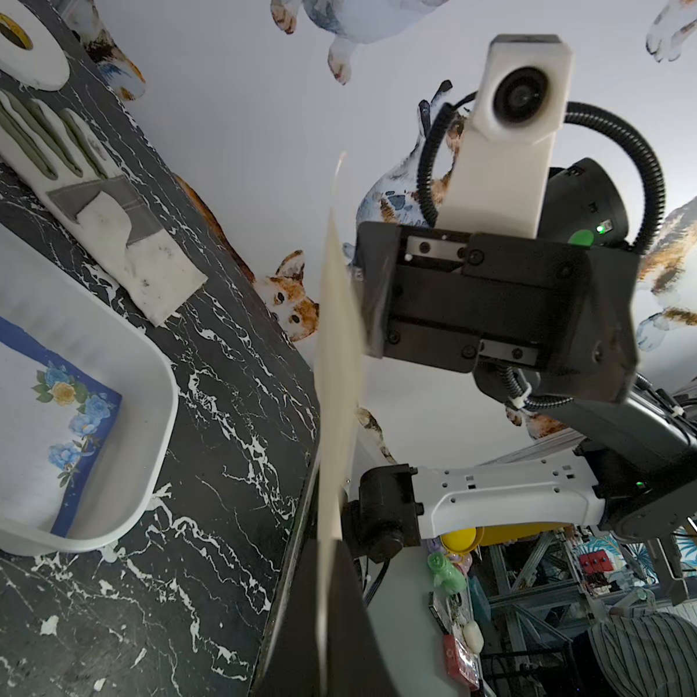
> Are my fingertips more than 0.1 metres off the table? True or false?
true
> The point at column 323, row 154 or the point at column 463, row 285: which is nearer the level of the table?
It's the point at column 323, row 154.
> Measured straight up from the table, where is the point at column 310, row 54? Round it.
It's 0.26 metres up.
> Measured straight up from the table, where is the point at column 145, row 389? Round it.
It's 0.04 metres up.
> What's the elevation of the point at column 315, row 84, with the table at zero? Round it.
Its height is 0.24 metres.
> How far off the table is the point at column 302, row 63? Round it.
It's 0.24 metres up.
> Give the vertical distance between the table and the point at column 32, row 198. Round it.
It's 0.00 metres up.
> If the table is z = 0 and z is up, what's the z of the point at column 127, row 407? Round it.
It's 0.02 metres up.
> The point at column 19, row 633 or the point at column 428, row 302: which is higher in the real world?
The point at column 428, row 302 is higher.
